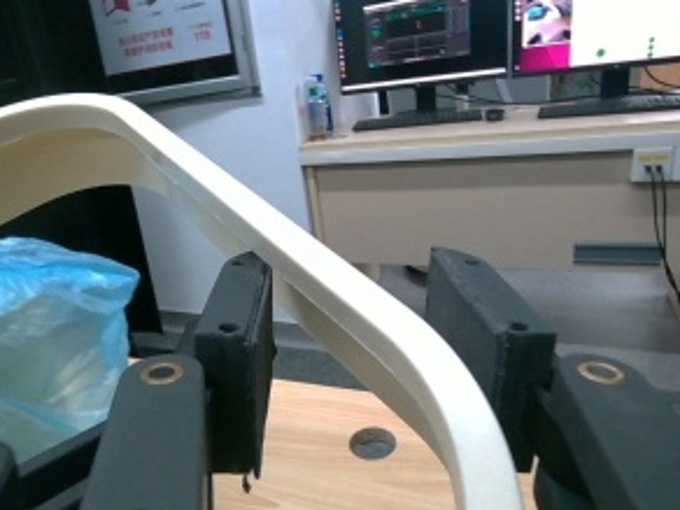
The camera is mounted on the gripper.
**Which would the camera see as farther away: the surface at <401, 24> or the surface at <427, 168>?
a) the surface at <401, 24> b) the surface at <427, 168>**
a

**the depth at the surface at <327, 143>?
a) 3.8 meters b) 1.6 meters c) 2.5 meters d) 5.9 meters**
b

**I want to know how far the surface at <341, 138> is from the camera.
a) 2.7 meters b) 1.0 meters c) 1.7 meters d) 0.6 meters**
c

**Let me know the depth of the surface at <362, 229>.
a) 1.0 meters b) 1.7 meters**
b

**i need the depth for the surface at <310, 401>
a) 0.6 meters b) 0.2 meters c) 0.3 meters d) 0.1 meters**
a

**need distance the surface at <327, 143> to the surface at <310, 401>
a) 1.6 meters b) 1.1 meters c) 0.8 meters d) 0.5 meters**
b

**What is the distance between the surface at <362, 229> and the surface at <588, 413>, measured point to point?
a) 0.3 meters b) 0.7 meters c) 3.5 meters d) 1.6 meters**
d

